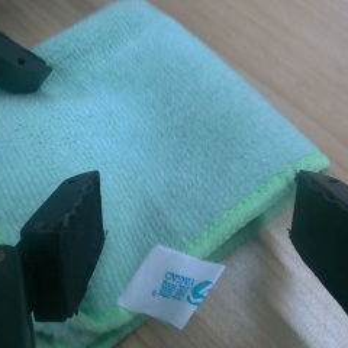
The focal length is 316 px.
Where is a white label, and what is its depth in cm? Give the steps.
Pixel: (170, 286)
Edge pixels: (141, 265), (197, 304)
Size in pixels = √((197 − 141)² + (304 − 265)²) = 68 px
Real size ≈ 2.3 cm
Depth = focal length × real size / size in pixels = 316 × 2.3 / 68 = 10.7 cm
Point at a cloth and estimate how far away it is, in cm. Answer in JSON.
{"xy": [140, 138], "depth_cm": 11.6}
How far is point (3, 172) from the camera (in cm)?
10.7
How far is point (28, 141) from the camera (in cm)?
13.0
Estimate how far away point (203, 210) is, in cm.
11.5
